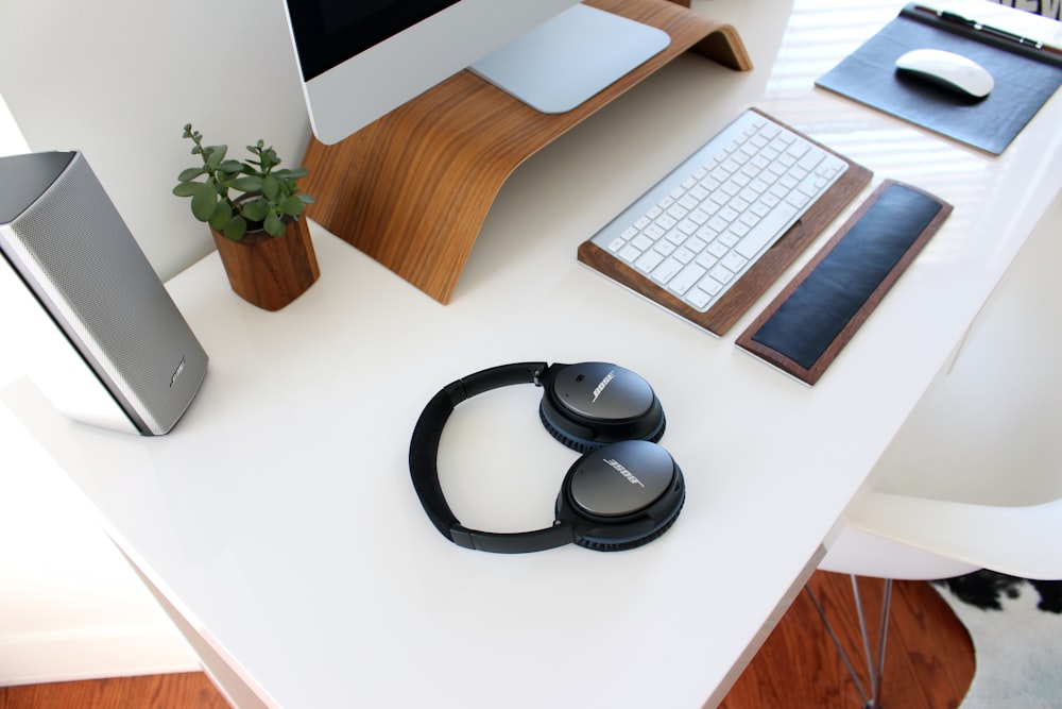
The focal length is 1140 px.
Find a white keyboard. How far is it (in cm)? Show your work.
Position in the image: (720, 208)
Endpoints: (633, 268), (814, 145)
Apparent size = √((814 - 633)² + (268 - 145)²) = 219 px
True size ≈ 20.0 cm
Depth = focal length × true size / apparent size = 1140 × 20.0 / 219 = 104.1 cm
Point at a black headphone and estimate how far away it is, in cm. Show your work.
Position in the image: (594, 483)
Endpoints: (411, 444), (681, 470)
Apparent size = √((681 - 411)² + (470 - 444)²) = 271 px
True size ≈ 20.2 cm
Depth = focal length × true size / apparent size = 1140 × 20.2 / 271 = 85.0 cm
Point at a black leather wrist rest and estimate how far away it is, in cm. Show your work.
Position in the image: (845, 282)
Endpoints: (771, 363), (926, 192)
Apparent size = √((926 - 771)² + (363 - 192)²) = 231 px
True size ≈ 20.2 cm
Depth = focal length × true size / apparent size = 1140 × 20.2 / 231 = 99.7 cm
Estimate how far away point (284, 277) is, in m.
0.971
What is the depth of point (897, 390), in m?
0.925
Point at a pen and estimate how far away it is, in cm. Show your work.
Position in the image: (988, 29)
Endpoints: (937, 12), (1042, 47)
Apparent size = √((1042 - 937)² + (47 - 12)²) = 111 px
True size ≈ 12.5 cm
Depth = focal length × true size / apparent size = 1140 × 12.5 / 111 = 128.4 cm
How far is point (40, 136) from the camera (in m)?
0.890
